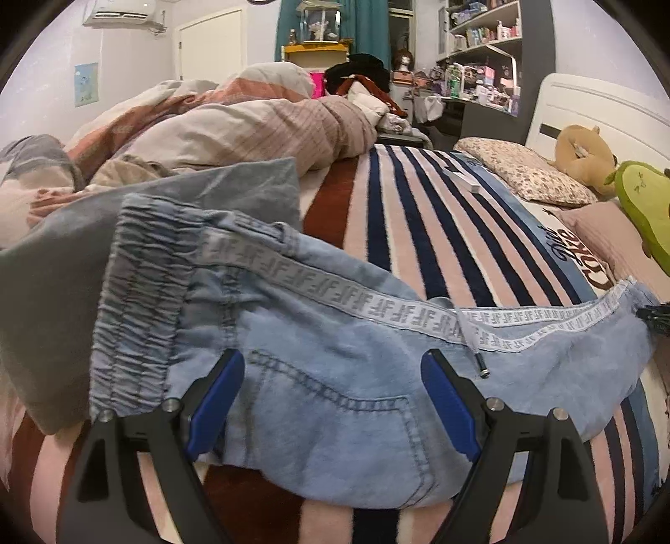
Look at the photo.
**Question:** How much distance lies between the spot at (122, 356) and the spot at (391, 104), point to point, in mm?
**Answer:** 1907 millimeters

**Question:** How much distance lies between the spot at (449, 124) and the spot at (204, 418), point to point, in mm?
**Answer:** 1685 millimeters

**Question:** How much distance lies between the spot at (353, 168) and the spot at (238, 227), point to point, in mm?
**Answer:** 598 millimeters

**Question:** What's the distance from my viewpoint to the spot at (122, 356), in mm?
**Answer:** 110 millimeters

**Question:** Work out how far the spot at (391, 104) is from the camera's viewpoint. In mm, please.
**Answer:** 1431 millimeters

